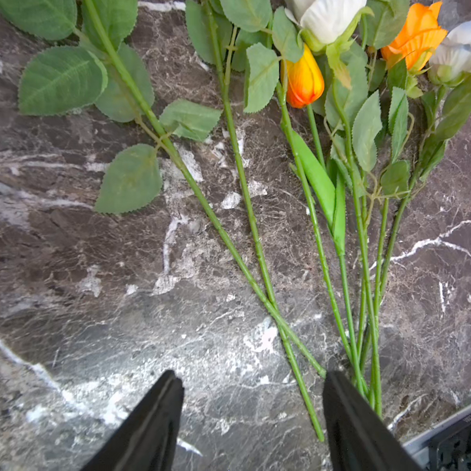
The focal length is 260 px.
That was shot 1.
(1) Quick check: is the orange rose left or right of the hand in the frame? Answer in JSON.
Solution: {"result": "right"}
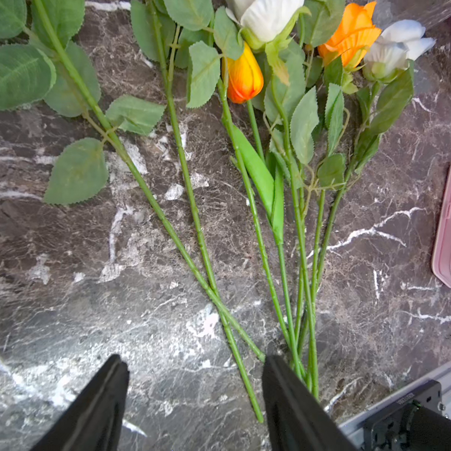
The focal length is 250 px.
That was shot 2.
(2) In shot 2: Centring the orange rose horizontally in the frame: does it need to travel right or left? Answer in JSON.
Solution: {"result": "left"}
